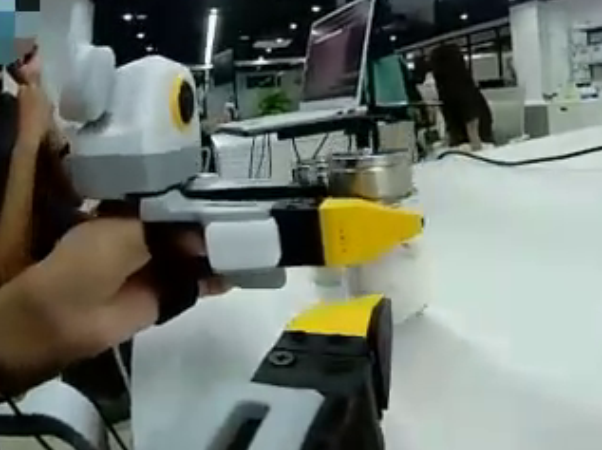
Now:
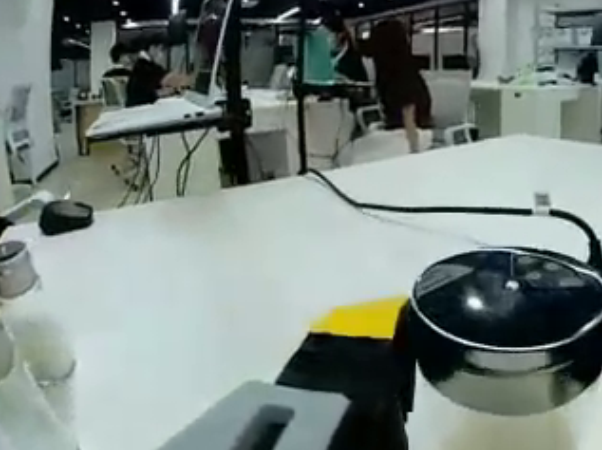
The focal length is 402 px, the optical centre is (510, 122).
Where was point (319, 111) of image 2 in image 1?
[391, 132]
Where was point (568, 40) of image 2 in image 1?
[601, 55]
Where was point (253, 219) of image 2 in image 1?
[432, 181]
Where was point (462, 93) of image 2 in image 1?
[514, 110]
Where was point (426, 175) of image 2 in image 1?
[545, 150]
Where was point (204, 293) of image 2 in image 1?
[443, 213]
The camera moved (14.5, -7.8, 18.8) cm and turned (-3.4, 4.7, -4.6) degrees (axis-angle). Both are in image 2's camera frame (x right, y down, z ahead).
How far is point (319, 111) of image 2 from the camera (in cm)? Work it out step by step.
Match in image 1: (391, 132)
Lens distortion: too large to triangulate
Estimated depth ≈ 186.4 cm
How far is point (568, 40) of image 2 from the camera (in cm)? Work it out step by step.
Match in image 1: (601, 55)
Lens distortion: small
With the camera's turn undone = (601, 55) rotated by (3.4, -4.7, 4.6) degrees = (574, 38)
Parallax in x = 574 − 568 = 6 px, too small to triangulate
Estimated depth ≈ 521.1 cm
